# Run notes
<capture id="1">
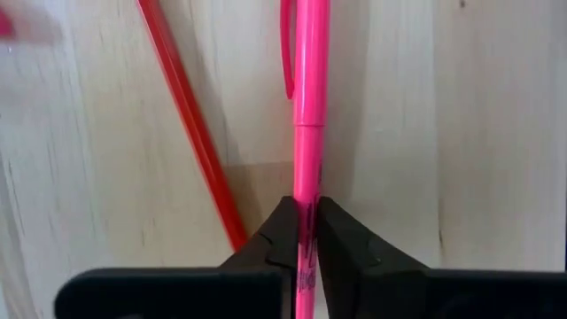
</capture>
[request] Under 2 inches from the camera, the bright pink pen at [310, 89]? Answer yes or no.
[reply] No.
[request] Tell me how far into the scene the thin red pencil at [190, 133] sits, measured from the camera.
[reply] Approximately 4.0 inches.
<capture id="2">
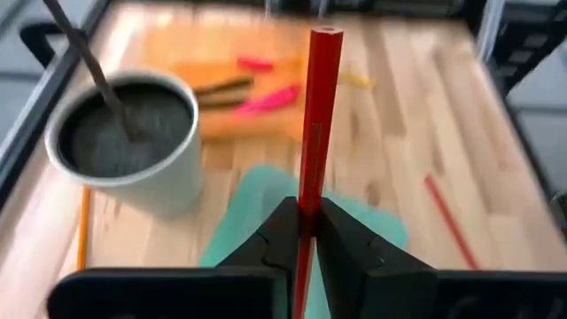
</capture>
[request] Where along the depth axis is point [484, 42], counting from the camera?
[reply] Approximately 21.6 inches.
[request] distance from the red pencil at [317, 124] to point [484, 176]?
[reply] Approximately 17.5 inches.
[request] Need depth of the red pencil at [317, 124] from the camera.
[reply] Approximately 3.2 inches.
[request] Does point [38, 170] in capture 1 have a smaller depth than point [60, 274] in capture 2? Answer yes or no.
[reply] Yes.
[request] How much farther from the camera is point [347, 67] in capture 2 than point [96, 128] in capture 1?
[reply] 16.3 inches.
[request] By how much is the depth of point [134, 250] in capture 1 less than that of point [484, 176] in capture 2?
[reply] 12.3 inches.
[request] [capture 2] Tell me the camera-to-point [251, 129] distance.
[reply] Approximately 16.5 inches.
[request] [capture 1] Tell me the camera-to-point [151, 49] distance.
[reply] Approximately 3.9 inches.
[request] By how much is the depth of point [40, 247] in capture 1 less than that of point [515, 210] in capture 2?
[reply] 11.4 inches.
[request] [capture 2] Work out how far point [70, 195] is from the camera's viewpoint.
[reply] Approximately 14.4 inches.
